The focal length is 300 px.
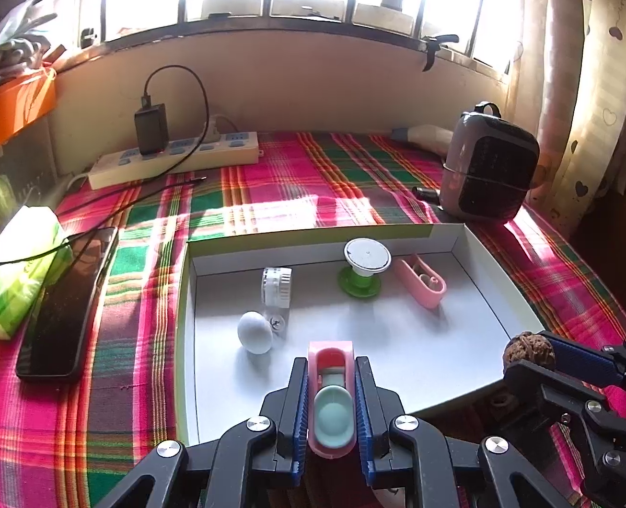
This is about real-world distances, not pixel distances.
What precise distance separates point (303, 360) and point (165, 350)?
114 millimetres

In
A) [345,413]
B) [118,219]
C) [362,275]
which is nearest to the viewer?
[345,413]

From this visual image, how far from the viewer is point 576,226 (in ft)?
2.186

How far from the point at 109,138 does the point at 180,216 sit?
0.969ft

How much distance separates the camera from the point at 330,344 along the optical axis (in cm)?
11.2

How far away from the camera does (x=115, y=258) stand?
230 mm

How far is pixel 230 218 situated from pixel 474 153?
25.9 cm

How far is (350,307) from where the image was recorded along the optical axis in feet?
0.685

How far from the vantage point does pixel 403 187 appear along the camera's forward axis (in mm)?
374

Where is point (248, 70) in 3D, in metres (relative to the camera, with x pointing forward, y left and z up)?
(0.411, 0.108, 0.305)

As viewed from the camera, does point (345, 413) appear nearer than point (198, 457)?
No

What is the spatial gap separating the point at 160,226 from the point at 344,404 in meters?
0.254

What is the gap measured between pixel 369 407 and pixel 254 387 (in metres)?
0.098

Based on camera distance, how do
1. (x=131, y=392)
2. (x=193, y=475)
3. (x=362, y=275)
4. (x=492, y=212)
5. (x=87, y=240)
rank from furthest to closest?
(x=492, y=212)
(x=87, y=240)
(x=362, y=275)
(x=131, y=392)
(x=193, y=475)

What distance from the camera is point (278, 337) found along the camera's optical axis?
7.27 inches

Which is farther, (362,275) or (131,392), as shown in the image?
(362,275)

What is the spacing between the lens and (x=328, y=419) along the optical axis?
0.091 meters

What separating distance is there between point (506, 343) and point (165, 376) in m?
0.249

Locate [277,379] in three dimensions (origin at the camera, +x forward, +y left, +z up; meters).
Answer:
(0.162, 0.022, -0.073)

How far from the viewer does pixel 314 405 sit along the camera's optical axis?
3.72 inches

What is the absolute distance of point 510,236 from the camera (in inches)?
12.62

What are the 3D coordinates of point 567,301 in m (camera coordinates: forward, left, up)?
(0.239, -0.285, -0.043)

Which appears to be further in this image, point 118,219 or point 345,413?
point 118,219
